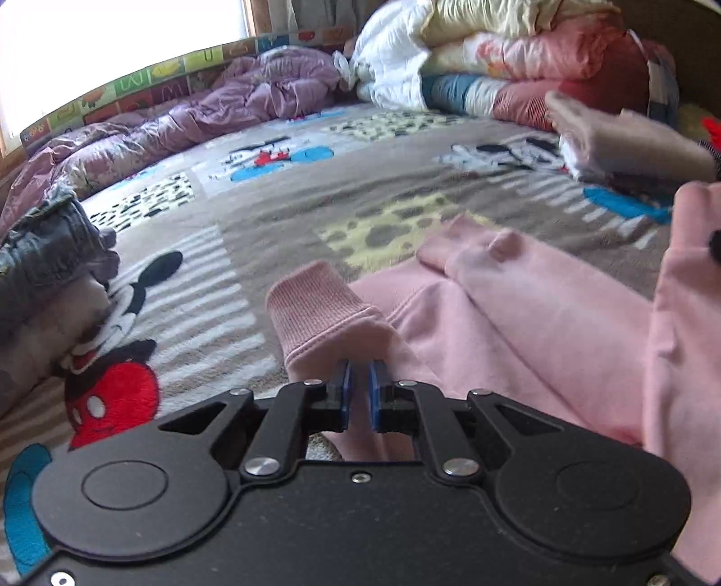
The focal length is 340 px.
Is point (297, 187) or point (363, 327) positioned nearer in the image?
point (363, 327)

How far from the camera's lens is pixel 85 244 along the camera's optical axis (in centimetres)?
19.6

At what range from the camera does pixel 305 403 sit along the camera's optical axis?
90 mm

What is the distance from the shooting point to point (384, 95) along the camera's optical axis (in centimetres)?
89.9

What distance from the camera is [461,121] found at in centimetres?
65.2

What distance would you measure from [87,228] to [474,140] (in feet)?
1.87

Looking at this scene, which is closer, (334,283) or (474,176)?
(334,283)

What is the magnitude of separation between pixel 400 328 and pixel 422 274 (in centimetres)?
4.9

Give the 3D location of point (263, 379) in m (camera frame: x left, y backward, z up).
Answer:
(0.054, -0.172, -0.049)

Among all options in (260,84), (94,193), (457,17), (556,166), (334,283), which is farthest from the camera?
(260,84)

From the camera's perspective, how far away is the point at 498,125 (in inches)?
23.60

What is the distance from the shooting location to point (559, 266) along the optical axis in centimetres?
19.2

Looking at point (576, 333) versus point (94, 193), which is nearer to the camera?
point (576, 333)

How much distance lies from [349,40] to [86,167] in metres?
1.24

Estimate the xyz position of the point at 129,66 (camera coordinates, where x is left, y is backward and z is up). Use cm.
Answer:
(105.8, -98.0, 101.4)

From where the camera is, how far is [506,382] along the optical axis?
139mm

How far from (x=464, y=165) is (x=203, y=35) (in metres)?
1.54

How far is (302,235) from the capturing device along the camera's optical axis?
0.30m

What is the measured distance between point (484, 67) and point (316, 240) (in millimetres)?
667

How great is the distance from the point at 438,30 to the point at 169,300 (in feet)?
2.86

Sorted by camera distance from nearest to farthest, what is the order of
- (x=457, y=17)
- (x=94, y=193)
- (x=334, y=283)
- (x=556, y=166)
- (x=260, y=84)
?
1. (x=334, y=283)
2. (x=556, y=166)
3. (x=457, y=17)
4. (x=94, y=193)
5. (x=260, y=84)

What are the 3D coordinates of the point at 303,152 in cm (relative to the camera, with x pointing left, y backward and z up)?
(10.8, -57.8, 25.4)

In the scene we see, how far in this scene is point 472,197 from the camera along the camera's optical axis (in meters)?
0.33
